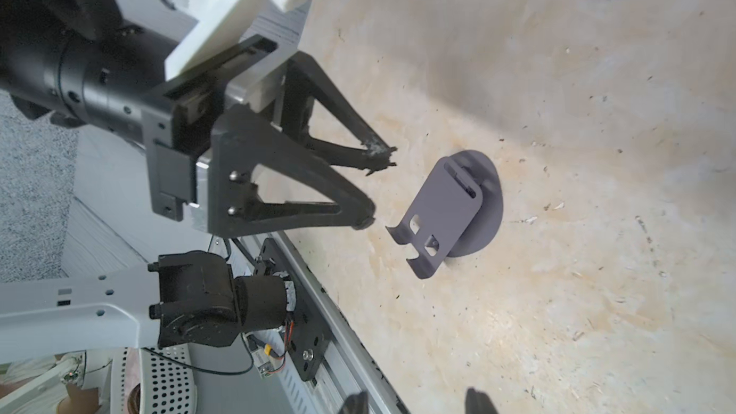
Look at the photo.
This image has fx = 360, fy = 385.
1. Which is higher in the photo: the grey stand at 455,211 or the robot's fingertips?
the grey stand at 455,211
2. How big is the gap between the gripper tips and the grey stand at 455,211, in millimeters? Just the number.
192
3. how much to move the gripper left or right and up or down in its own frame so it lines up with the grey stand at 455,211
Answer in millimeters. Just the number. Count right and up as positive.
[27, -47]
